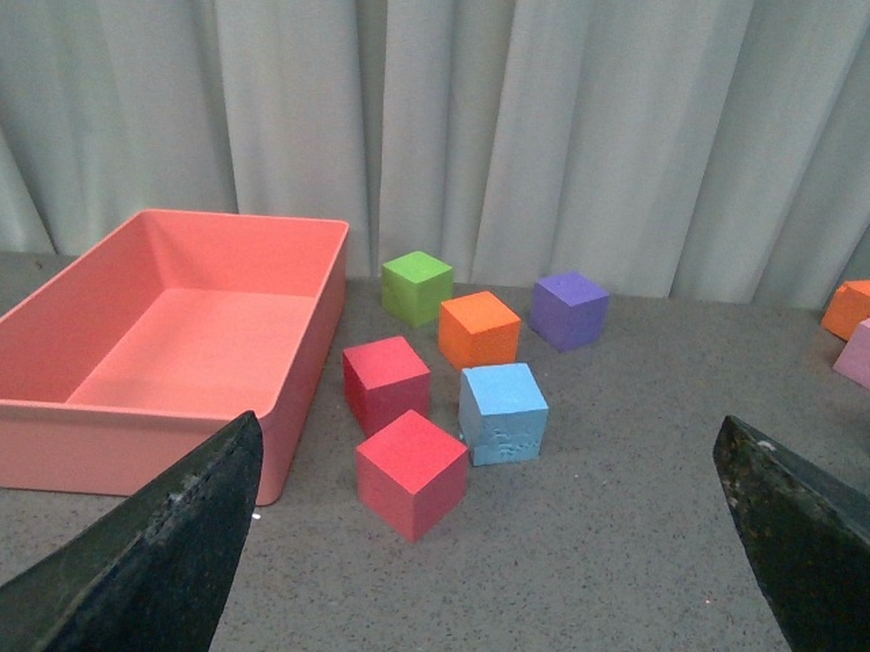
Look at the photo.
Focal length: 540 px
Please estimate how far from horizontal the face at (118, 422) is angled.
around 85 degrees
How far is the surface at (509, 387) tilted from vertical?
around 88 degrees
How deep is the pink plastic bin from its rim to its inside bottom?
around 3.9 inches
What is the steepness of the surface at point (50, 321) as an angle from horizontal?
around 89 degrees
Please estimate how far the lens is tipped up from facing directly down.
around 57 degrees
